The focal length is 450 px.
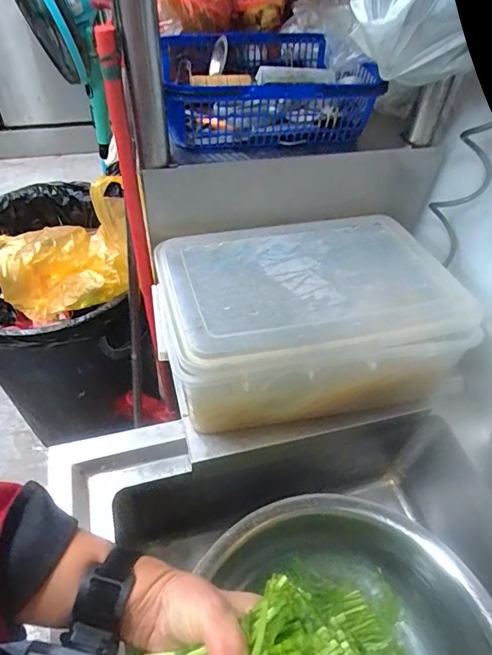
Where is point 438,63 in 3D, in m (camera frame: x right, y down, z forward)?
(0.237, -0.325, 0.552)

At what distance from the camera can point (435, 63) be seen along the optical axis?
0.551 m

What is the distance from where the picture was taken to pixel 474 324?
63.7cm

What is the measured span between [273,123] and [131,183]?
24.4cm

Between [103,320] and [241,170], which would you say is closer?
[241,170]

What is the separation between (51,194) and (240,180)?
66.4cm

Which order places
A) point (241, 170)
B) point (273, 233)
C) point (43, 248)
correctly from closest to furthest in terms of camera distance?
1. point (241, 170)
2. point (273, 233)
3. point (43, 248)

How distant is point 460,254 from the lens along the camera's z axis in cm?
78.2

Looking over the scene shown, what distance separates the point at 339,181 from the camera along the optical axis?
77.3 centimetres

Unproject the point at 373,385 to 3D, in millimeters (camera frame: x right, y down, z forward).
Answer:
(180, 81, 633)

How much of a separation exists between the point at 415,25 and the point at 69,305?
732mm

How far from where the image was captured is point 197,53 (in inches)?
31.90

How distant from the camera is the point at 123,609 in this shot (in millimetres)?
319

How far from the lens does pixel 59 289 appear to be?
923mm

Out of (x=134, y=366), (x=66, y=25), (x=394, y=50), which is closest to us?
(x=394, y=50)

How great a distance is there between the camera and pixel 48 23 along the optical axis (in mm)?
1659

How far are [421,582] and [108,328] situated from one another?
0.710 meters

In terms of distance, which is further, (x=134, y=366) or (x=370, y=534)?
(x=134, y=366)

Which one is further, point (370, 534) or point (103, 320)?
point (103, 320)

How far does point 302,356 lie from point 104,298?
518mm

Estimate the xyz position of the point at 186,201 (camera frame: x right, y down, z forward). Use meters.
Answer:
(-0.094, -0.199, 0.710)

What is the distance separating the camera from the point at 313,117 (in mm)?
676

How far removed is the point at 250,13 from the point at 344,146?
0.420 metres
